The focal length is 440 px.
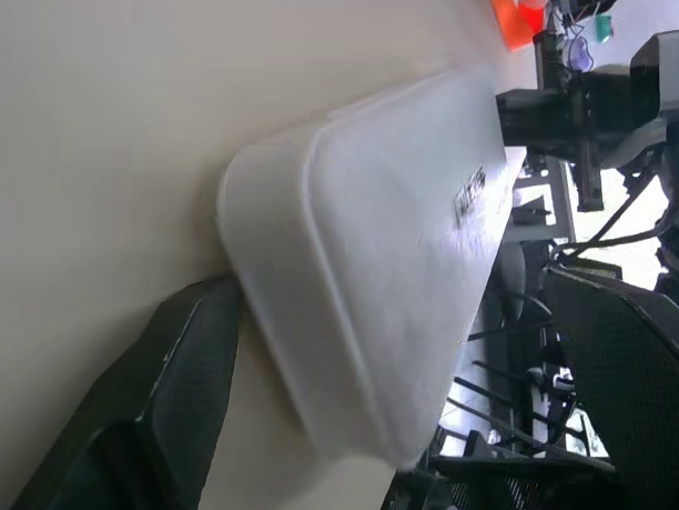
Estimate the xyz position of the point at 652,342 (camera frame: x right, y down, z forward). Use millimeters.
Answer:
(47, 13, 64)

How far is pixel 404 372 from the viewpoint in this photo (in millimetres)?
94

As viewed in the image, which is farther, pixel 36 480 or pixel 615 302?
pixel 615 302

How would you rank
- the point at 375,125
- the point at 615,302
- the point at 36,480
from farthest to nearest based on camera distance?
the point at 375,125, the point at 615,302, the point at 36,480

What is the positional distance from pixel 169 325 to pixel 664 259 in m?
0.41

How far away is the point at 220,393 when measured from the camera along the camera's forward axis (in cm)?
7.7

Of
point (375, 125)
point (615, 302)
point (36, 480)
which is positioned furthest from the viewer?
point (375, 125)

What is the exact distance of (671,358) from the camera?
61mm

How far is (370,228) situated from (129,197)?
1.86 inches

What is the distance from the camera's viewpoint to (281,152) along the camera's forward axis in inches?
3.32

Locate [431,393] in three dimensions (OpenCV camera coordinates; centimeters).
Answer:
(2.2, 3.3, 10.4)

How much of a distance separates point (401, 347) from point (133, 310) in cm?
5.5

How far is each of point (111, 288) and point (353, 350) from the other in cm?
4.7

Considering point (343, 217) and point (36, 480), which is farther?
point (343, 217)

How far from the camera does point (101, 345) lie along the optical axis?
8.0 centimetres

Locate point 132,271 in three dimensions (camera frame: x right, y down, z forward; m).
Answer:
(-0.040, 0.003, 0.085)

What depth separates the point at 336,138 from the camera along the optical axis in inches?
3.42

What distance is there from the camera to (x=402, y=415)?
0.09 metres

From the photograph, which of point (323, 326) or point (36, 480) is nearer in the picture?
point (36, 480)

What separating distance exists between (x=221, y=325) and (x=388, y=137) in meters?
0.06

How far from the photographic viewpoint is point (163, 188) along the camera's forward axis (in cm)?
9.0

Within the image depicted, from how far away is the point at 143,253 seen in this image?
86mm

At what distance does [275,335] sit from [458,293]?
7.1cm
